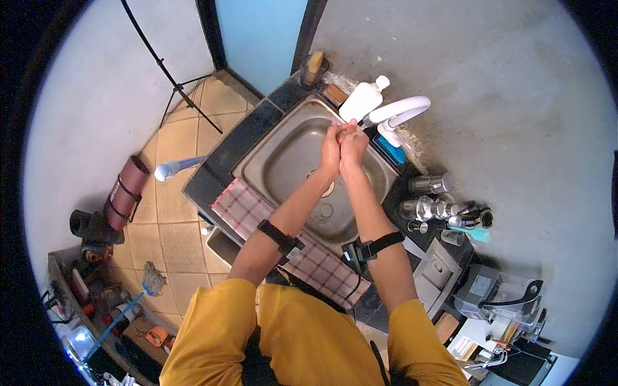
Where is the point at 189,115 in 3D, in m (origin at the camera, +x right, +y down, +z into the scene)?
(-1.065, -0.623, 1.192)

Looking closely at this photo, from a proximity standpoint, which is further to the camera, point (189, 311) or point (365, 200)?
point (365, 200)

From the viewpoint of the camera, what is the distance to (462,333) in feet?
2.384

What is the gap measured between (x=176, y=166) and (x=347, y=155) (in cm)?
34.0

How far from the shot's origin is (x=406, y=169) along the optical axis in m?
0.730

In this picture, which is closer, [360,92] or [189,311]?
[189,311]

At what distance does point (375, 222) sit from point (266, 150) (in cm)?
40.9

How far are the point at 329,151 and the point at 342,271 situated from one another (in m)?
0.409

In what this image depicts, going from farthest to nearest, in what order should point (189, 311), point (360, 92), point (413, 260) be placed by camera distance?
point (413, 260), point (360, 92), point (189, 311)

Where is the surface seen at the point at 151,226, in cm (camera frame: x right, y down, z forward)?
(-147.1, 26.1, 117.3)

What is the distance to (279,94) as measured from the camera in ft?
1.939

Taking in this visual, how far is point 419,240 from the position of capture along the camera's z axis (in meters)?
0.721

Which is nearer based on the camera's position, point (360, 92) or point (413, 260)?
point (360, 92)

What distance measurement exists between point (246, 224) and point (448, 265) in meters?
0.899

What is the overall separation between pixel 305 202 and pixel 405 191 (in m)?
0.470

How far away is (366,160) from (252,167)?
0.402m

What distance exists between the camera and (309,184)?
0.394m

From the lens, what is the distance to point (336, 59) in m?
0.496

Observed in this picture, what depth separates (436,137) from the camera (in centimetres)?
51.2

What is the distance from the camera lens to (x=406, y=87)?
0.439 m

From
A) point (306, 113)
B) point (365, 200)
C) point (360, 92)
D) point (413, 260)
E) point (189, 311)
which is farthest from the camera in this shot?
point (413, 260)

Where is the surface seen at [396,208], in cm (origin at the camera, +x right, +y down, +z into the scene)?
(26.1, 4.7, 70.4)

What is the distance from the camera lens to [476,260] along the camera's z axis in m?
0.811
